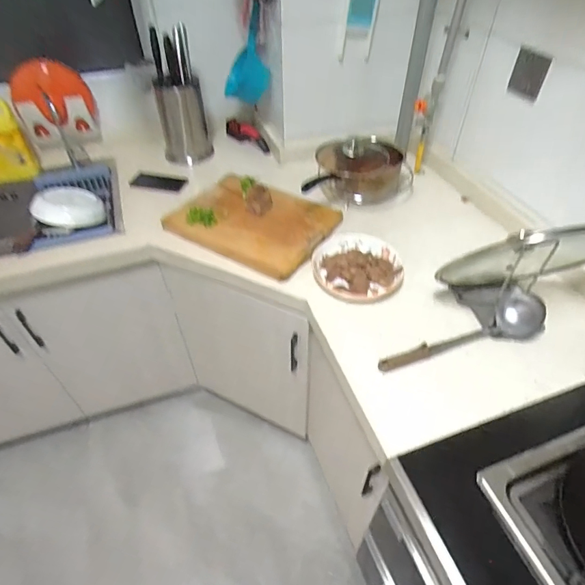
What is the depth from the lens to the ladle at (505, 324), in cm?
75.5
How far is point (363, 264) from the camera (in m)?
0.906
